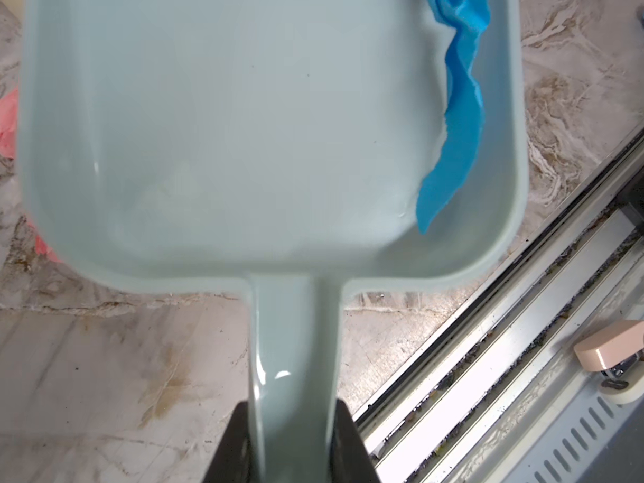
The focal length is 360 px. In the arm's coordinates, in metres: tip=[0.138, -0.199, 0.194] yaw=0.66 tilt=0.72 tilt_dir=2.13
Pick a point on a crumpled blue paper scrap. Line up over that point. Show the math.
Crumpled blue paper scrap: at (458, 21)
Spot straight below the gripper: (282, 429)
Gap right in the image ≈ 0.050 m
Gap up in the image ≈ 0.105 m
Image right, in the arm's axes = (cos(yaw), sin(yaw)) = (cos(0.66), sin(0.66)) = (0.790, 0.613)
Image up, in the arm's axes = (-sin(yaw), cos(yaw)) = (-0.613, 0.790)
Move = gap right · image right + gap up · image up = 0.050 · (0.790, 0.613) + 0.105 · (-0.613, 0.790) = (-0.025, 0.114) m
Goal = tip + move = (0.138, -0.199) + (-0.025, 0.114) = (0.113, -0.085) m
Distance to move = √((-0.025)² + 0.114²) = 0.117 m
Lined up to begin with (within 0.02 m)? 0.117 ≥ 0.02, so no
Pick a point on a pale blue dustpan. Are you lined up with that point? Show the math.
Pale blue dustpan: at (252, 80)
Spot straight below the gripper: (282, 429)
Gap right in the image ≈ -0.009 m
Gap up in the image ≈ 0.089 m
Image right, in the arm's axes = (cos(yaw), sin(yaw)) = (cos(0.66), sin(0.66)) = (0.790, 0.613)
Image up, in the arm's axes = (-sin(yaw), cos(yaw)) = (-0.613, 0.790)
Move = gap right · image right + gap up · image up = -0.009 · (0.790, 0.613) + 0.089 · (-0.613, 0.790) = (-0.062, 0.065) m
Goal = tip + move = (0.138, -0.199) + (-0.062, 0.065) = (0.076, -0.134) m
Distance to move = √((-0.062)² + 0.065²) = 0.090 m
Lined up (within 0.02 m)? 0.090 ≥ 0.02, so no
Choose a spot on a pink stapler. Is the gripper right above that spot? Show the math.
Pink stapler: at (626, 354)
Spot straight below the gripper: (282, 429)
Gap right in the image ≈ 0.275 m
Gap up in the image ≈ 0.002 m
Image right, in the arm's axes = (cos(yaw), sin(yaw)) = (cos(0.66), sin(0.66)) = (0.790, 0.613)
Image up, in the arm's axes = (-sin(yaw), cos(yaw)) = (-0.613, 0.790)
Move = gap right · image right + gap up · image up = 0.275 · (0.790, 0.613) + 0.002 · (-0.613, 0.790) = (0.216, 0.170) m
Goal = tip + move = (0.138, -0.199) + (0.216, 0.170) = (0.354, -0.029) m
Distance to move = √(0.216² + 0.170²) = 0.275 m
Lined up (within 0.02 m)? 0.275 ≥ 0.02, so no
